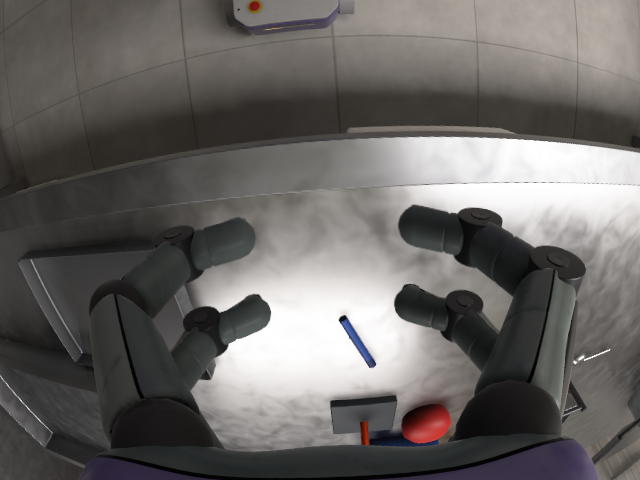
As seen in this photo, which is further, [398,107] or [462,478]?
[398,107]

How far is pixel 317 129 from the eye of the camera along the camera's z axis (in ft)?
3.944

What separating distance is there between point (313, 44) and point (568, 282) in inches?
48.95

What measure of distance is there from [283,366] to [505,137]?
477mm

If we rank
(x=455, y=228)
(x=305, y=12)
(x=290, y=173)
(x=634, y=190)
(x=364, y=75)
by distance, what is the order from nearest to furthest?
(x=455, y=228) < (x=290, y=173) < (x=634, y=190) < (x=305, y=12) < (x=364, y=75)

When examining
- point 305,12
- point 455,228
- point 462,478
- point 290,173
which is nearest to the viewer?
point 462,478

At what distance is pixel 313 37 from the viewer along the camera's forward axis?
1029 millimetres

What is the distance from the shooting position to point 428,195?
0.366 metres

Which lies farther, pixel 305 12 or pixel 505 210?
pixel 305 12

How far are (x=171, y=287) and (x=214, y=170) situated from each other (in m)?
0.251

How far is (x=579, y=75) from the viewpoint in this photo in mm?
1010

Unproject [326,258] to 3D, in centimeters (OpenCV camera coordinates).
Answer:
(0.8, 2.4, 40.7)

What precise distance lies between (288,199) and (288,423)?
19.90 inches

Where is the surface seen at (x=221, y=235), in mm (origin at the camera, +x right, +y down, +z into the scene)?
(-34, -2, 106)

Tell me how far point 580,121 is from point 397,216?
1.529 m

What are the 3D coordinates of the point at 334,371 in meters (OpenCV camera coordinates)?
(0.025, 0.228, 0.513)

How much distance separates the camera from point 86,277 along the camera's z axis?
42.5 cm

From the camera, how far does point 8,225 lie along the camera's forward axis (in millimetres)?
344

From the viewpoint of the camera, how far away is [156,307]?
0.274 ft

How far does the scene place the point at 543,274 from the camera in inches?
2.49

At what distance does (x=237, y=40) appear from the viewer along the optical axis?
40.45 inches

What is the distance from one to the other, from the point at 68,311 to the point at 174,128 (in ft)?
3.138

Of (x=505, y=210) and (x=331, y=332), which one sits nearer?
(x=505, y=210)
